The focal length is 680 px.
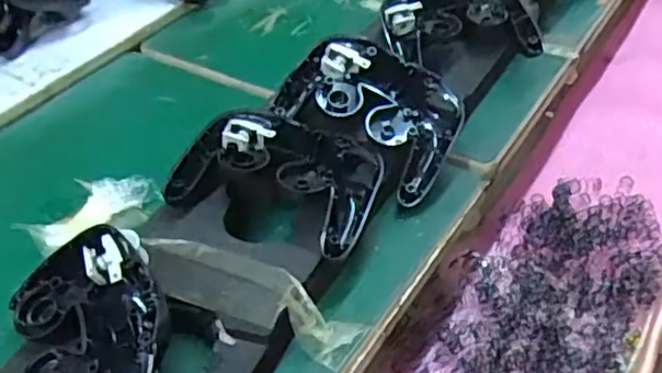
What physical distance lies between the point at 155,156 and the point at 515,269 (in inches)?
12.67

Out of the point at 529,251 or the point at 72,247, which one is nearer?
the point at 72,247

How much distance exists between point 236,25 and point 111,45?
139 millimetres

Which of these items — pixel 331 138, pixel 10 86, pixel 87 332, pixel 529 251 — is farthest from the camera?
pixel 10 86

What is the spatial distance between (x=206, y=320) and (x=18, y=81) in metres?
0.39

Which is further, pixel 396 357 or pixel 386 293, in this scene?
pixel 396 357

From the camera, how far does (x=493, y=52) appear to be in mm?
600

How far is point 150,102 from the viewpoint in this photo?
2.066ft

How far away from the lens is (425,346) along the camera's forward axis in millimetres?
526

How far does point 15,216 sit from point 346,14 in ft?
1.33

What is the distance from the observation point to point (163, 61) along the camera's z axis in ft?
2.25

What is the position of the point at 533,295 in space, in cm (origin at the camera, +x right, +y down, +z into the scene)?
(16.3, 8.8, 55.0)

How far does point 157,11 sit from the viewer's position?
2.535ft

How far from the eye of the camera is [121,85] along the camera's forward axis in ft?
2.12

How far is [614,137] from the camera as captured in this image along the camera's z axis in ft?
2.30

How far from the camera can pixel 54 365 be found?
367 mm

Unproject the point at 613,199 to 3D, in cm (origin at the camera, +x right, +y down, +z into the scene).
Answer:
(26.0, 1.2, 62.9)

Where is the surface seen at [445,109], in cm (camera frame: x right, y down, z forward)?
(9.2, -6.2, 54.9)

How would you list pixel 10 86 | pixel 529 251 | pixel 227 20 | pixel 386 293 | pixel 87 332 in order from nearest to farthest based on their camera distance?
1. pixel 87 332
2. pixel 386 293
3. pixel 529 251
4. pixel 10 86
5. pixel 227 20

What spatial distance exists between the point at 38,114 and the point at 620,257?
1.735ft

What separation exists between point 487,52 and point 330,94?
16.8 cm

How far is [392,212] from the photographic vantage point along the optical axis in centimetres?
50.5

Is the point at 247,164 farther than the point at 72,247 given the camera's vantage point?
Yes
